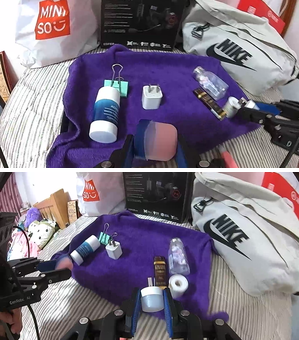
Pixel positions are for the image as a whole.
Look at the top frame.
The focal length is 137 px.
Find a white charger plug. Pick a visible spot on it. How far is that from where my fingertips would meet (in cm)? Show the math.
Where the fingertips would meet: pixel (154, 138), depth ≈ 13.1 cm
White charger plug: pixel (152, 97), depth ≈ 20.3 cm
Forward = object depth − fingertip depth = 20.3 − 13.1 = 7.2 cm
Right of the fingertips ≈ -0.3 cm
Down from the fingertips ≈ -4.4 cm
Total distance = √(forward² + right² + down²) = √(7.2² + (-0.3)² + (-4.4)²) = 8.4 cm
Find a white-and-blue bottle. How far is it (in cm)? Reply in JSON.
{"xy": [105, 114], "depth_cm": 16.2}
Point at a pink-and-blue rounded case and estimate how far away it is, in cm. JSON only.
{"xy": [158, 141], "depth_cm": 10.8}
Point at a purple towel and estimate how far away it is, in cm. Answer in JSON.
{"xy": [174, 73], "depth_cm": 30.2}
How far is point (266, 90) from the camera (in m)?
0.368
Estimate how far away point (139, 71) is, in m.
0.282
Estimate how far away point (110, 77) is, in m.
0.256
